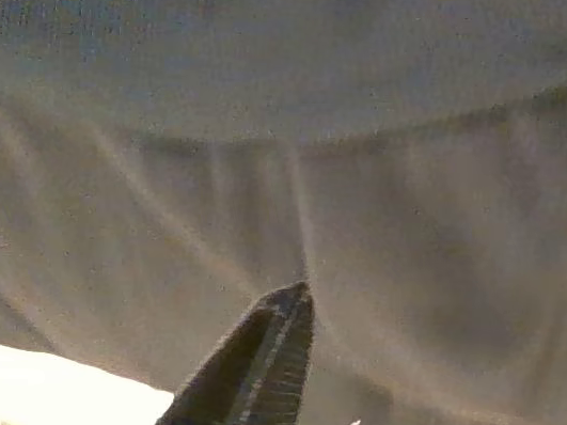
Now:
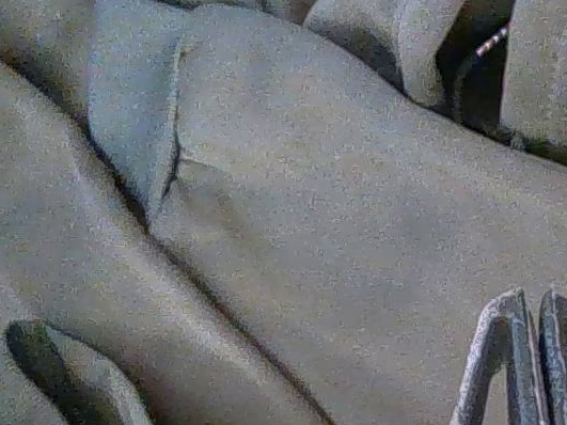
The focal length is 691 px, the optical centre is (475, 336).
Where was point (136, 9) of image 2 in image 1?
out of view
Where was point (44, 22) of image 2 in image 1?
out of view
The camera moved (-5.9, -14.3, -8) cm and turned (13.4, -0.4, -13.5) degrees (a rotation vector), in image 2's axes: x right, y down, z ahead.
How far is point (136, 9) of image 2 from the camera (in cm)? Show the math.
Match in image 1: out of view, so can't triangulate
Depth by eye ~ 27.7 cm
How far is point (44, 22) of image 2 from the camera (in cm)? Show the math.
Match in image 1: out of view, so can't triangulate
Depth by eye ~ 30.3 cm
